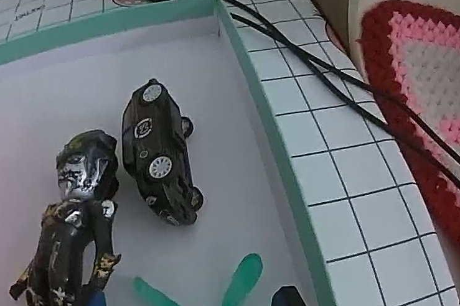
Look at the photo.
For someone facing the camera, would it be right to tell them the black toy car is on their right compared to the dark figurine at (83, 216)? no
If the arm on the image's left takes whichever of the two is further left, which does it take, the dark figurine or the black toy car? the dark figurine
